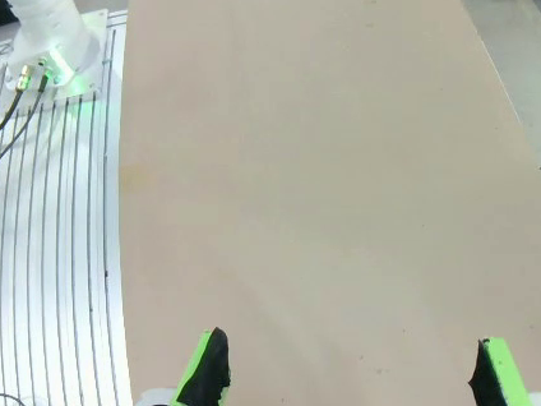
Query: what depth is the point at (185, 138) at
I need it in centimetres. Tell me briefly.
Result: From where the picture was taken, the point at (185, 138) is about 63.7 cm away.
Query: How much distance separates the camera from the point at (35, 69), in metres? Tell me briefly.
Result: The point at (35, 69) sits 0.808 m from the camera.
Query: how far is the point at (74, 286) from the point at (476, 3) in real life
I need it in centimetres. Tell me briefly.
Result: The point at (476, 3) and the point at (74, 286) are 217.3 cm apart.
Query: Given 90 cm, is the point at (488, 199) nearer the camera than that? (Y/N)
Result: Y
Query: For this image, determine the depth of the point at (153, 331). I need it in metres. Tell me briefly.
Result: The range from the camera to the point at (153, 331) is 0.532 m.
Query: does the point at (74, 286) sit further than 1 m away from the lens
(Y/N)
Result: N
